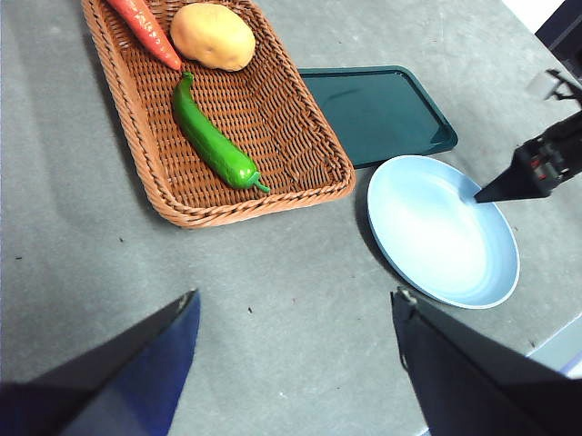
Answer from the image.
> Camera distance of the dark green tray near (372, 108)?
Its depth is about 57.3 centimeters.
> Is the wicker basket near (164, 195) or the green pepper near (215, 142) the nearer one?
The wicker basket is closer to the camera.
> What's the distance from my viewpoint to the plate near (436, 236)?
48.8 centimeters or so.
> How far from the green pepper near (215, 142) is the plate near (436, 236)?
About 27.7 centimeters, straight-line.
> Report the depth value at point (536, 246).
About 54.9 centimeters.
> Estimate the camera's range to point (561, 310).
About 50.2 centimeters from the camera.
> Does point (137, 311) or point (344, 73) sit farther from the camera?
Point (344, 73).
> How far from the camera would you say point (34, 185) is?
That's 34.6 centimeters.
